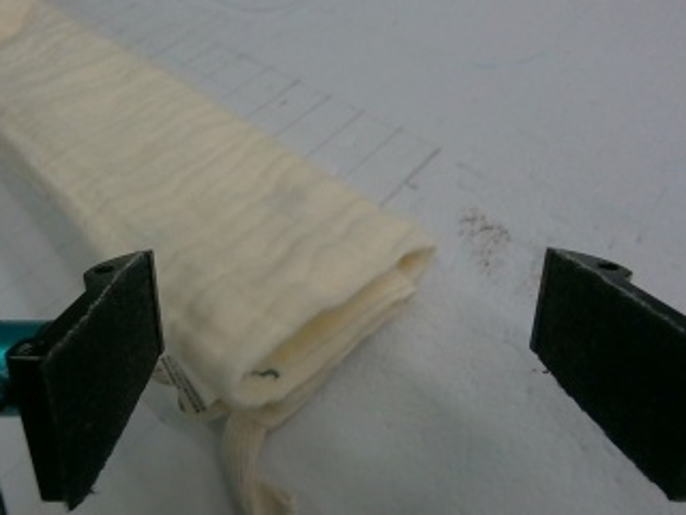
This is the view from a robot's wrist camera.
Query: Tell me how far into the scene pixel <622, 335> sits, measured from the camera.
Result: about 7.9 centimetres
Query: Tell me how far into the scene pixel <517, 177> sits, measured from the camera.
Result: about 18.4 centimetres
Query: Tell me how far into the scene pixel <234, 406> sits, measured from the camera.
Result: about 11.8 centimetres
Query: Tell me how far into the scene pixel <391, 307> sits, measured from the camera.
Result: about 14.3 centimetres
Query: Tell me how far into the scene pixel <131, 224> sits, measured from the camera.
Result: about 12.9 centimetres
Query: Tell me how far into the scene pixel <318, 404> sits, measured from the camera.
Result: about 13.1 centimetres
